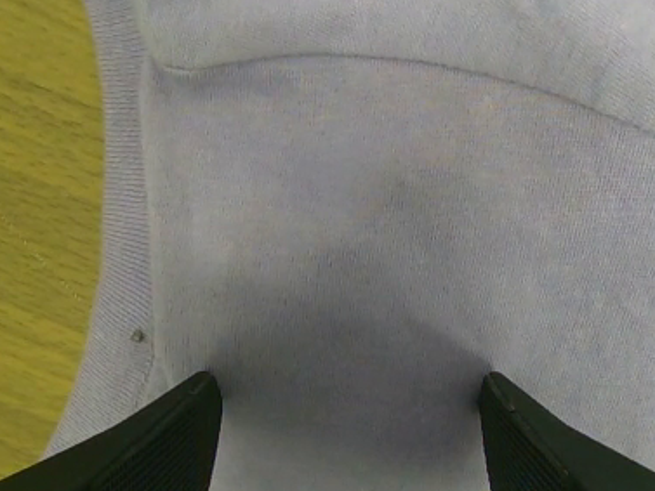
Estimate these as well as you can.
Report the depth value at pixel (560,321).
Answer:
0.145 m
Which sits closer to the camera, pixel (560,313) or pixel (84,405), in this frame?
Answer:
pixel (560,313)
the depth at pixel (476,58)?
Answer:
0.139 m
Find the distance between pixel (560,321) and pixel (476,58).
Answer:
0.058 m
